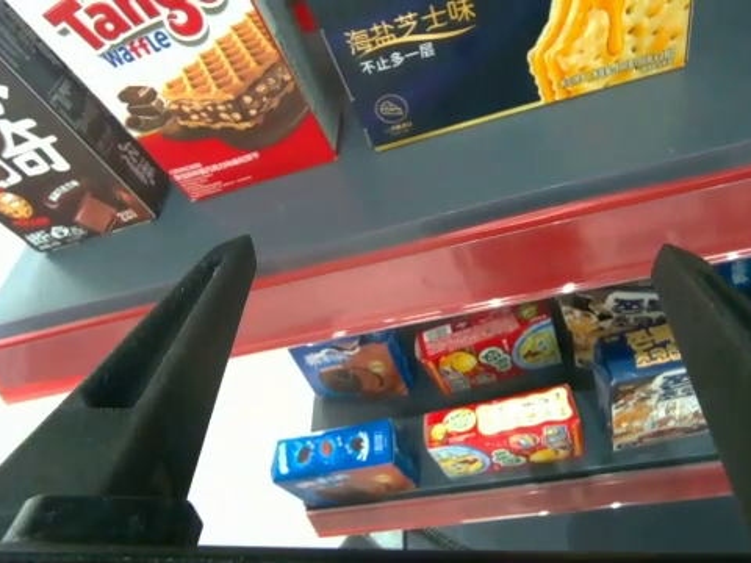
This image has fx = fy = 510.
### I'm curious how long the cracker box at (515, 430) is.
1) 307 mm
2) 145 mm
2) 145 mm

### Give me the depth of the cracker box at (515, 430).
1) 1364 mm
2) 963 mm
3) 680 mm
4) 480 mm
4) 480 mm

